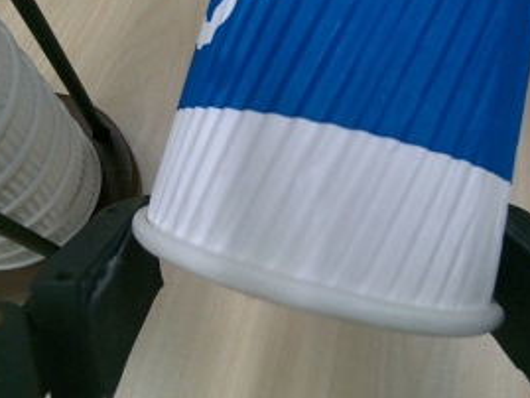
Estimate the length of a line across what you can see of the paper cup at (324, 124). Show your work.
True size ≈ 5.5 cm
Edge pixels: (179, 105), (515, 149)
Apparent size = sqrt((515 - 179)^2 + (149 - 105)^2) = 339 px
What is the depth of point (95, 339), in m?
0.07
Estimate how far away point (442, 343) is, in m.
0.19
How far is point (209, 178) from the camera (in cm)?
6.6
